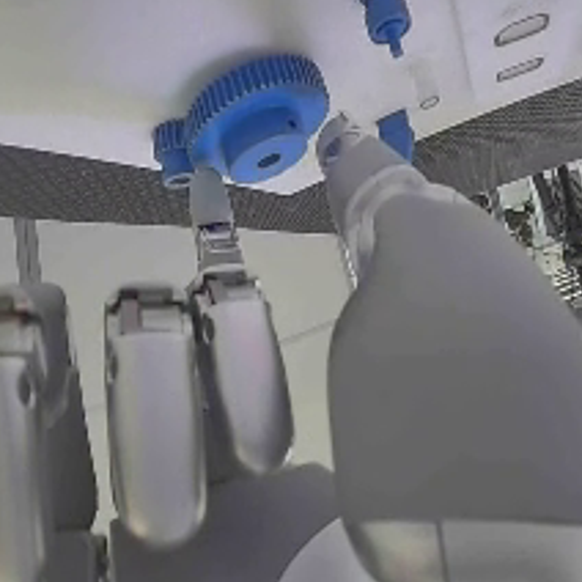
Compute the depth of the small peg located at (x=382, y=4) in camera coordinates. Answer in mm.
96
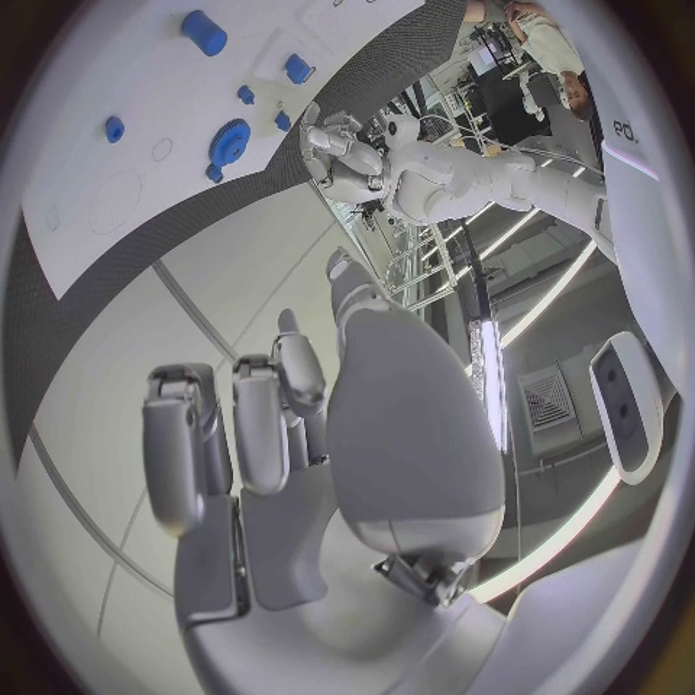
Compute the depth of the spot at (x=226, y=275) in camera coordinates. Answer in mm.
962
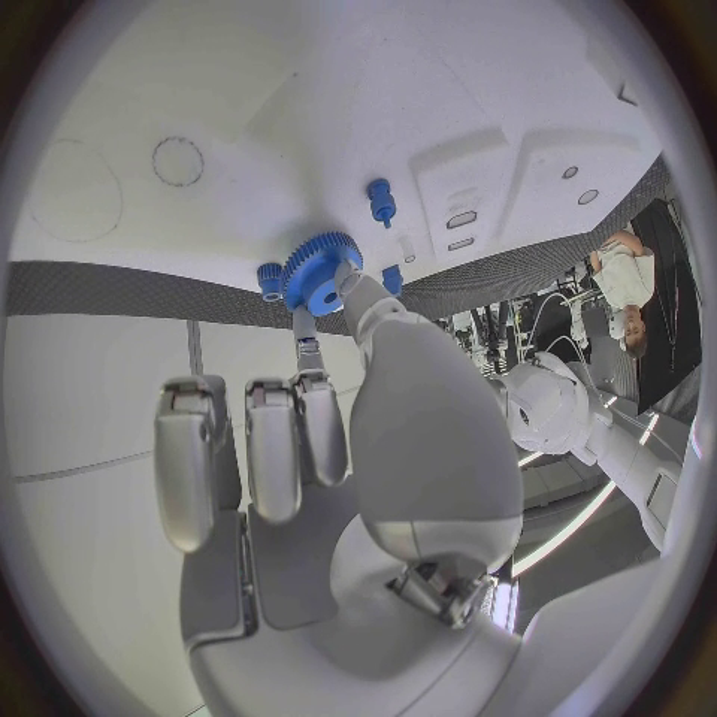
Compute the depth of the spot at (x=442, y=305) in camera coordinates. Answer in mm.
430
